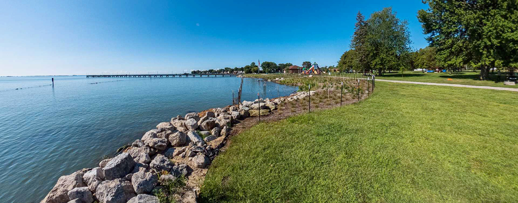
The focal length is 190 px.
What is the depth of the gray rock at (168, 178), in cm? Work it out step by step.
Opposite edges: (159, 179), (176, 178)
Actual size ≈ 36.8 cm
Size in pixels = sqrt((176 - 159)^2 + (179 - 178)^2) = 17 px
Depth = focal length * actual size / size in pixels = 190 * 36.8 / 17 = 411.3 cm
